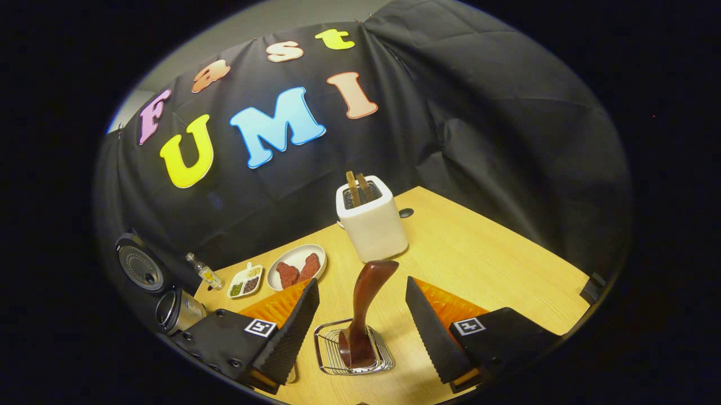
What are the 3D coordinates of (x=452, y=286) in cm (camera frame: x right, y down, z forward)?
(16.2, 16.6, 26.7)

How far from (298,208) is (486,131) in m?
0.856

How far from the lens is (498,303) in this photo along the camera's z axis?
0.186m

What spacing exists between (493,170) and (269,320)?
2.521 feet

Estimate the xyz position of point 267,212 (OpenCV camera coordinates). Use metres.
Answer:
(-0.417, 0.034, 0.712)

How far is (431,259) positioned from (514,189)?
1.582 ft

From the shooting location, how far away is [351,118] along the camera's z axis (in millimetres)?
726

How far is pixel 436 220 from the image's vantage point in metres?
0.471

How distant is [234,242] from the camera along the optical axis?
0.681m

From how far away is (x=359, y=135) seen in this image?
752mm

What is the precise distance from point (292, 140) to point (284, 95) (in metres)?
0.255

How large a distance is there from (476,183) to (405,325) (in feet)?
2.110

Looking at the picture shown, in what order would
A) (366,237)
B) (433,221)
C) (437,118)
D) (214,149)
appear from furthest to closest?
(437,118), (214,149), (433,221), (366,237)

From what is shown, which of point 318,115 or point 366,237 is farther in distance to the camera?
point 318,115

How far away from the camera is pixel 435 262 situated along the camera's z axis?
340mm

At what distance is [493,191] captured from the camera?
558 mm

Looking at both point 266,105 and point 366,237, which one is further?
point 266,105

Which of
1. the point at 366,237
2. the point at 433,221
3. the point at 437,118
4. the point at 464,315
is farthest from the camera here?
the point at 437,118

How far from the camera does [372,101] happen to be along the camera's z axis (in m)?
0.730

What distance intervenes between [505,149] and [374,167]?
57.5 cm

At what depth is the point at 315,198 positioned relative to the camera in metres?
0.769

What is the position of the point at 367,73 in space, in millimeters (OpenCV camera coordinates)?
(23, -749, 676)

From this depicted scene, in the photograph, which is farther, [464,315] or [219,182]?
[219,182]
